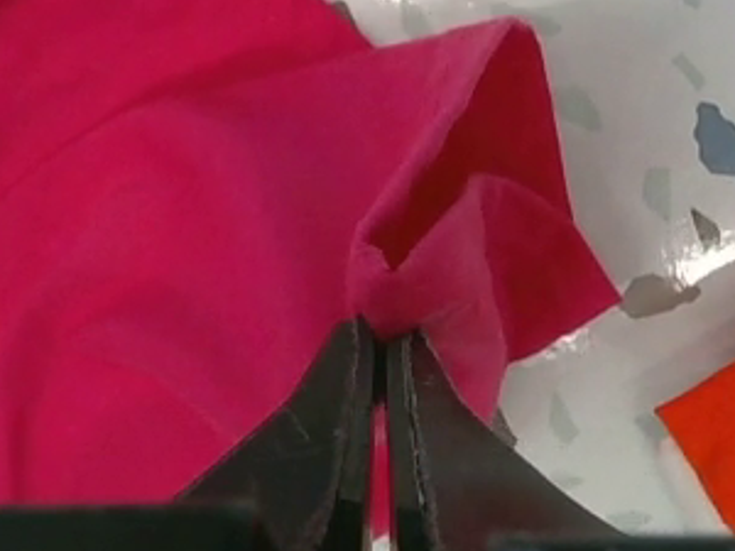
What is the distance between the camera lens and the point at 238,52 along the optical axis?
0.852 ft

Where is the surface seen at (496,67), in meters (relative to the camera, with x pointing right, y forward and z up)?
(0.030, 0.219, 0.048)

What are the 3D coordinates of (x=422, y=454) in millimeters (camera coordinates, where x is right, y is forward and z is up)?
(5, 92, -17)

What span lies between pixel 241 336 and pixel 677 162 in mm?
124

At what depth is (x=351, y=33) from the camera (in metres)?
0.252

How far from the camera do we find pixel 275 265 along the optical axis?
0.243 metres

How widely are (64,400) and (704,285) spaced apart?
0.623 ft

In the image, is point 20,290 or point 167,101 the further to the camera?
point 20,290

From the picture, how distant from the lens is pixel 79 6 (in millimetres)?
261

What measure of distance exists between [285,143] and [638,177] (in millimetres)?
93

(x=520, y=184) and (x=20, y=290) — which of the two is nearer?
(x=520, y=184)

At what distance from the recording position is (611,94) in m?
0.246

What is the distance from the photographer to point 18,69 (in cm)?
26.8

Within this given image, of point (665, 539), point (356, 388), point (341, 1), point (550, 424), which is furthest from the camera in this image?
point (550, 424)

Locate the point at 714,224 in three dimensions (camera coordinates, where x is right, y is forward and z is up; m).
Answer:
(0.091, 0.250, 0.014)

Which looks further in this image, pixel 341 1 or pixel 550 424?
pixel 550 424

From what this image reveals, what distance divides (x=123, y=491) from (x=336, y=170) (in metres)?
0.128

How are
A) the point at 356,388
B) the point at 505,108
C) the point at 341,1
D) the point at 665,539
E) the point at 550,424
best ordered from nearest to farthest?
the point at 665,539, the point at 356,388, the point at 505,108, the point at 341,1, the point at 550,424

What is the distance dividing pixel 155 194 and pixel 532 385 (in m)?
0.118

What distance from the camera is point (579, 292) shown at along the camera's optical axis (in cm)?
23.8

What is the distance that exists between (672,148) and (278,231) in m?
0.104

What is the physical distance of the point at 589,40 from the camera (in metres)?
0.243

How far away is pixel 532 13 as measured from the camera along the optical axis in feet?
0.800
